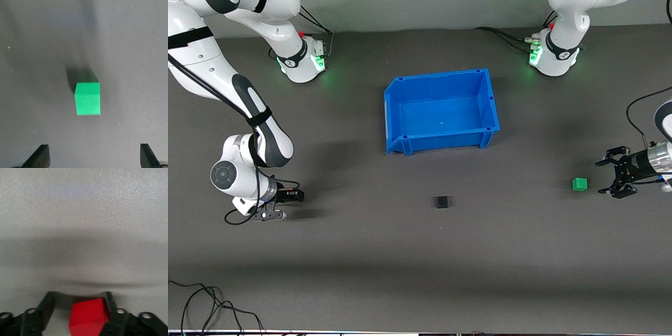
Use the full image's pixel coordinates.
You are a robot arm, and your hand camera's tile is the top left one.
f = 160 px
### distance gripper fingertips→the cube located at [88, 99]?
It measures 0.076 m.

